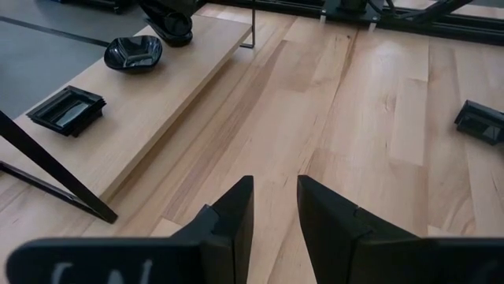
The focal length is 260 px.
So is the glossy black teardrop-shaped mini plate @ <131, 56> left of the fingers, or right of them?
Left
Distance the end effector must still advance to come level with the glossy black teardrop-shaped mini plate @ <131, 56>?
About 30.7 cm
